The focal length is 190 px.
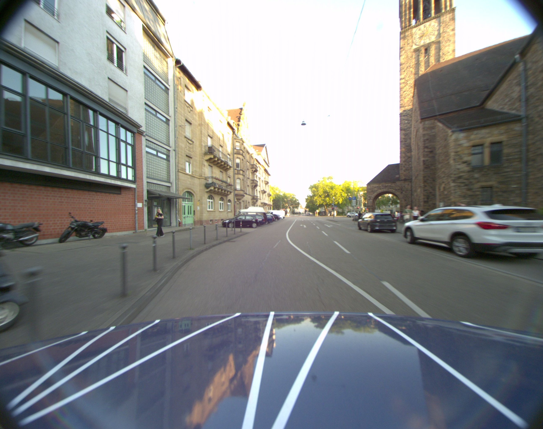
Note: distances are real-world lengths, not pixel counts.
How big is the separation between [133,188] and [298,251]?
461 inches

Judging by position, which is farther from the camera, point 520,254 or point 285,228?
point 285,228

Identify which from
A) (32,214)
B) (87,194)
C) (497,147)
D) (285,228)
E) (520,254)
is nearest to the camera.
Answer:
(520,254)

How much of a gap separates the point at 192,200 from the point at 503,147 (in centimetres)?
2486

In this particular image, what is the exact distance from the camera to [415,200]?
28550 mm

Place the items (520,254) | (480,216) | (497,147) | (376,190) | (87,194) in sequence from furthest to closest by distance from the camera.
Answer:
(376,190), (497,147), (87,194), (480,216), (520,254)

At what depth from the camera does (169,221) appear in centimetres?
1729

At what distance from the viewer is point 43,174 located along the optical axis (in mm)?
7782

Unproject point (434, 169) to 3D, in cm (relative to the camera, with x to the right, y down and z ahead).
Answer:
(1590, -462, 1871)

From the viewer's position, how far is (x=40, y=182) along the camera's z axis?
844 centimetres

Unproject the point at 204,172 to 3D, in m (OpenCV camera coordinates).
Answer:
(-7.76, -5.10, 21.92)

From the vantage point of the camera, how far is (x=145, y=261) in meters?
6.44

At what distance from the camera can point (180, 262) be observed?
659cm

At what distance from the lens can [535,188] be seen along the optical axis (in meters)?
10.5

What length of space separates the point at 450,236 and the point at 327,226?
15.7 metres

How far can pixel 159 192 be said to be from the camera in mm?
14894

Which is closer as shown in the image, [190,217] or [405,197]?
[190,217]

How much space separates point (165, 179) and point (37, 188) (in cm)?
873

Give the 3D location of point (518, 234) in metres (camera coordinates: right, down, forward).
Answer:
(6.32, 0.47, 4.91)

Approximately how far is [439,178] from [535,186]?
7224mm

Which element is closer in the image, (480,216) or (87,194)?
(480,216)

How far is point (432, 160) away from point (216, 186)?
75.0ft

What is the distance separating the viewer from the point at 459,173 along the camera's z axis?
1298 cm
